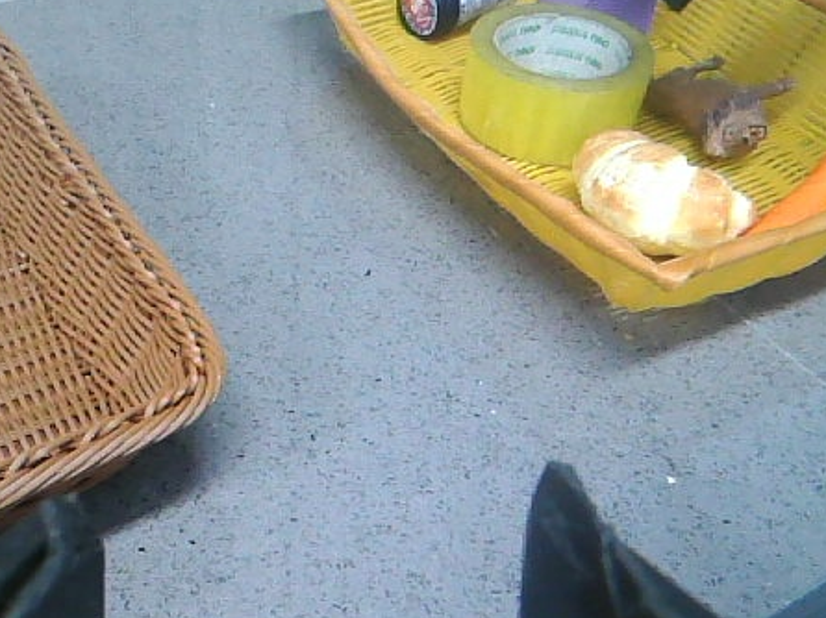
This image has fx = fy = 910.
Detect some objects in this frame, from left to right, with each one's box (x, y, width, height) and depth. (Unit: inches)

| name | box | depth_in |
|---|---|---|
| yellow tape roll | [459, 4, 195, 161] | 20.3 |
| bread roll | [572, 130, 184, 125] | 17.6 |
| brown toy animal | [645, 57, 150, 100] | 20.8 |

